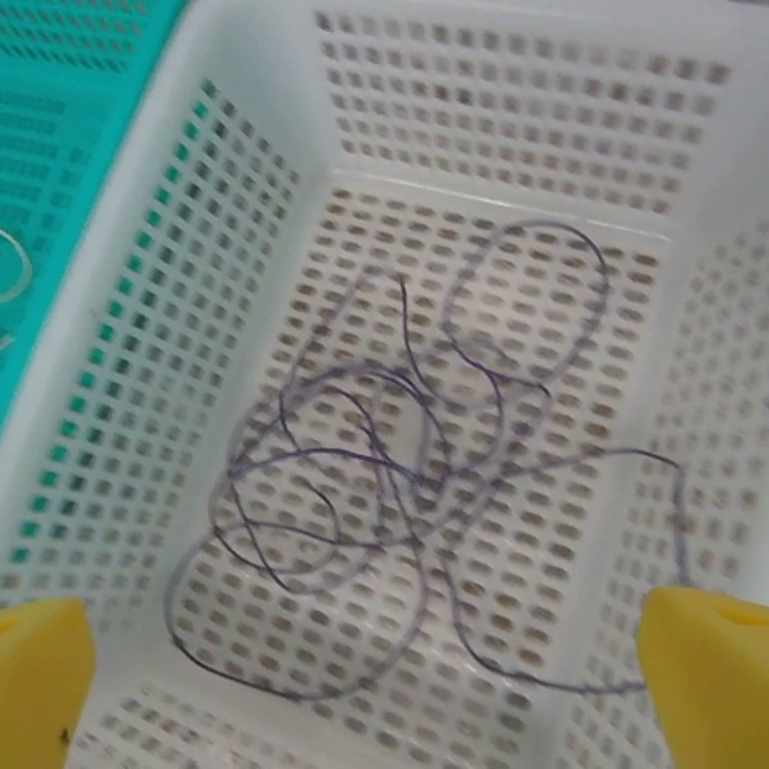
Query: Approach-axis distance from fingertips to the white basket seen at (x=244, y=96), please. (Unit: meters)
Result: Approx. 0.244 meters.
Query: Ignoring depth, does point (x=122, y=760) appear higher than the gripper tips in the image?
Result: No.
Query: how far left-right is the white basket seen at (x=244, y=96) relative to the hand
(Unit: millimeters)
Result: It comes to 52 millimeters to the left.
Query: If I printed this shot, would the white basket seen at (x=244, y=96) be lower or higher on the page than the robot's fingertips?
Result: In the shot, the white basket seen at (x=244, y=96) appears higher than the robot's fingertips.
